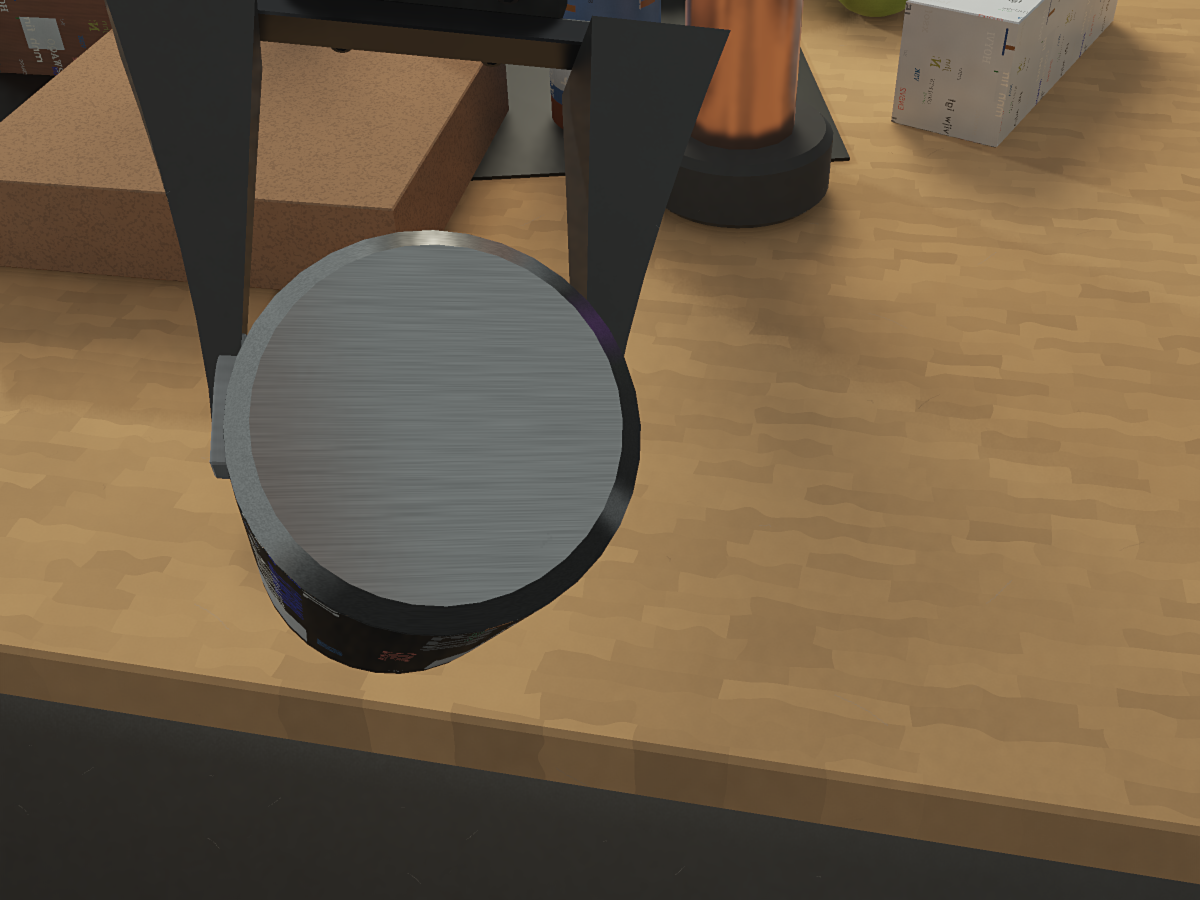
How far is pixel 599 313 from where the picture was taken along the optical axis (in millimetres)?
269

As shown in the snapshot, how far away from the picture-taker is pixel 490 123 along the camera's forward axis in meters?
0.73

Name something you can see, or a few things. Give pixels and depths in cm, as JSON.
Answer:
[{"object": "box", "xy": [987, 61], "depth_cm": 69.6}]

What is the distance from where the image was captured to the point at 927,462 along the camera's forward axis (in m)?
0.52

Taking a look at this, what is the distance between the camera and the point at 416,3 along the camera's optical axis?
0.915 ft

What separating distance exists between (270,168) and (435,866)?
2.783 ft

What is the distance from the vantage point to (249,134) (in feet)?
0.84

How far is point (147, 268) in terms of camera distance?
2.068 feet

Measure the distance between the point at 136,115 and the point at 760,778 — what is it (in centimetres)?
46.9

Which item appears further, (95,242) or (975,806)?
(95,242)

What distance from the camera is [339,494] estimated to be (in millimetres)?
198

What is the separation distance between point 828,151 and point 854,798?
0.36m

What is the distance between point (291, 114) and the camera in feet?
2.17

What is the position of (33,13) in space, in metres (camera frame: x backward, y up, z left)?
(-0.797, 0.266, 0.346)

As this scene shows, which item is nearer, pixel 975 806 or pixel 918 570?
pixel 975 806

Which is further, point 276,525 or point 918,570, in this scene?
point 918,570

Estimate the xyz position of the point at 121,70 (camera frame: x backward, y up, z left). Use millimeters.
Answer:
(-707, 206, 259)

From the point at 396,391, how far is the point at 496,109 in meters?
0.57
